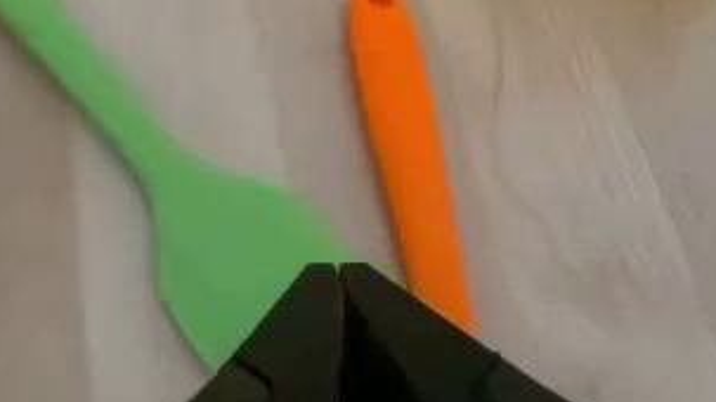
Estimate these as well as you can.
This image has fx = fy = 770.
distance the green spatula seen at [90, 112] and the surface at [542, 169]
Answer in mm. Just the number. 106
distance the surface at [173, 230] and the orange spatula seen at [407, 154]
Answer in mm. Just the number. 56
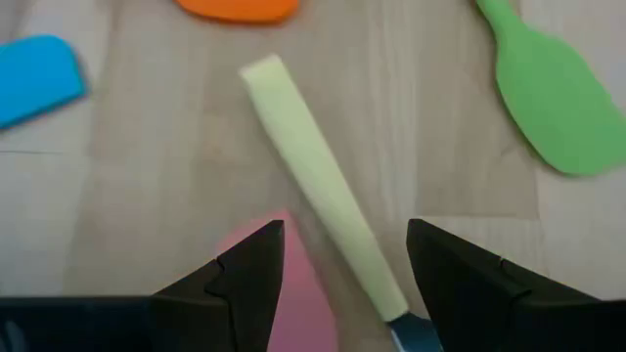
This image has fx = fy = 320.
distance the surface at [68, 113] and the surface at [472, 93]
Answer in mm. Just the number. 178
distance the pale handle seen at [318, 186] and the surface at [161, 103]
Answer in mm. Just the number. 80
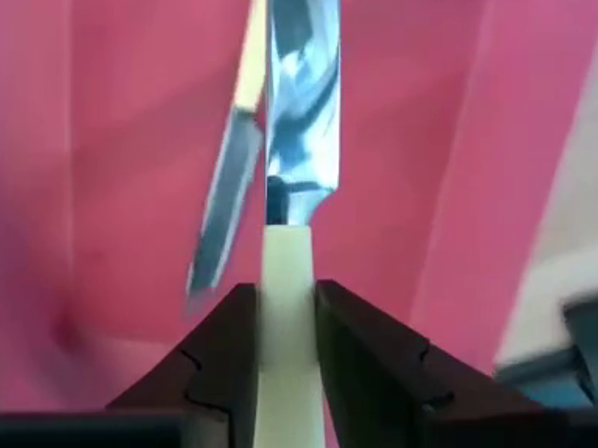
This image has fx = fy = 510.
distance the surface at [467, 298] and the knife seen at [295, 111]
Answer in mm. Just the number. 162
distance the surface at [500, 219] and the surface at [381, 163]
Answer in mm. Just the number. 57
